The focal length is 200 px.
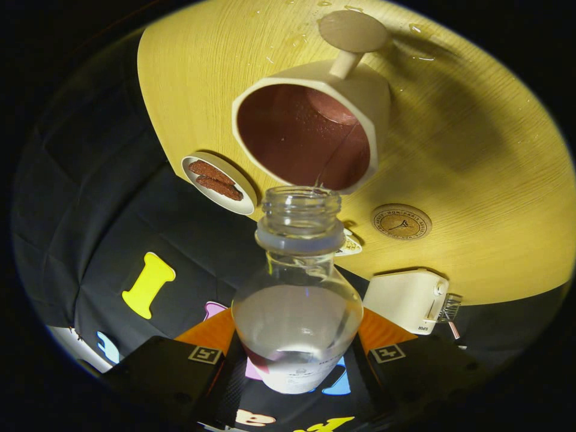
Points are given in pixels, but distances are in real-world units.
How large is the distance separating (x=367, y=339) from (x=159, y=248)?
773 mm

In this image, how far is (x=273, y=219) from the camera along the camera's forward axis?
79 millimetres

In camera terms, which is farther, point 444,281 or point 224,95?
point 444,281

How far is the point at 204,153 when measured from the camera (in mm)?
351

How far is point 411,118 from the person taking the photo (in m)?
0.134

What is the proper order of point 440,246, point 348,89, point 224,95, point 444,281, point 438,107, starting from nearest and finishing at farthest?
point 348,89 < point 438,107 < point 224,95 < point 440,246 < point 444,281

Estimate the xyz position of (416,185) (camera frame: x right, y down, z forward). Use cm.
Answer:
(15.5, -4.5, 20.0)

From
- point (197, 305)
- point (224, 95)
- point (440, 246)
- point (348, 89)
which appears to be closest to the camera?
point (348, 89)

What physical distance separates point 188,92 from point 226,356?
0.362 m

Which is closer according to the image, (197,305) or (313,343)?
(313,343)

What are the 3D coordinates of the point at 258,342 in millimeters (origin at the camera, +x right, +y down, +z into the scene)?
(-15, 70, 75)

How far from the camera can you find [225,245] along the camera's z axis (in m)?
0.658

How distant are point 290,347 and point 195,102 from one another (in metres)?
0.358

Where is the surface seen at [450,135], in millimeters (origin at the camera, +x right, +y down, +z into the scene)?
(151, -91, 121)

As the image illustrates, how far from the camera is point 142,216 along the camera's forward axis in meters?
0.672

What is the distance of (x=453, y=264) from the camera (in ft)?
0.931

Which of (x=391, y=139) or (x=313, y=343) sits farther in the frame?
(x=391, y=139)

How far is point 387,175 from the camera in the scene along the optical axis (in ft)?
0.699

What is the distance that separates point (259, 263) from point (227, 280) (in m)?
0.132

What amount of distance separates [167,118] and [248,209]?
310mm

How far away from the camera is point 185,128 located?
0.316m

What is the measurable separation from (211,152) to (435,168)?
1.249 ft

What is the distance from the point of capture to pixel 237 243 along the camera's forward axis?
2.182 ft
